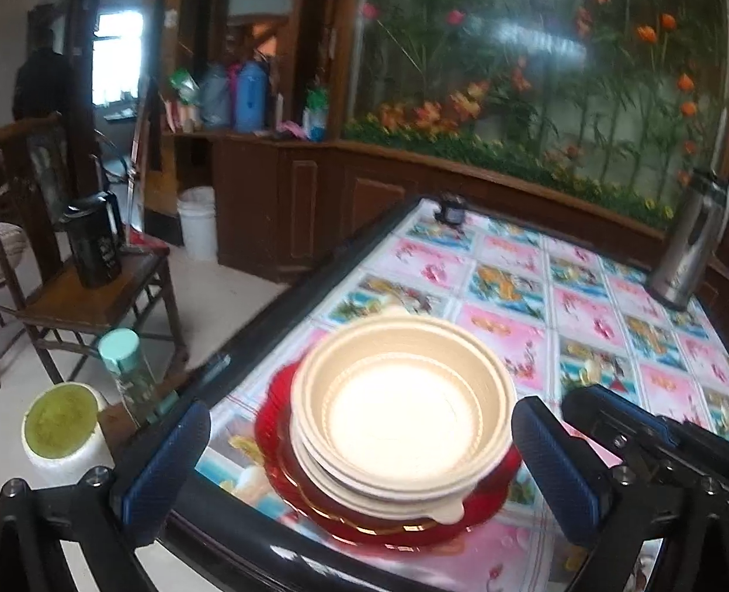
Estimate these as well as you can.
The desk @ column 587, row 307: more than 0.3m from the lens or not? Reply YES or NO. YES
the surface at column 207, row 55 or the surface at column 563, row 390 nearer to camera the surface at column 563, row 390
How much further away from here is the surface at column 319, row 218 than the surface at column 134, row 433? 1.213m
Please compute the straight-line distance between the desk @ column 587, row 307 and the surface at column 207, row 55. 2.263m
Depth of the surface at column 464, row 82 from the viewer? 1.231m
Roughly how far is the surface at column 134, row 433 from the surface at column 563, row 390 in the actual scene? 0.645m
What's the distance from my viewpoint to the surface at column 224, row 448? 0.257m
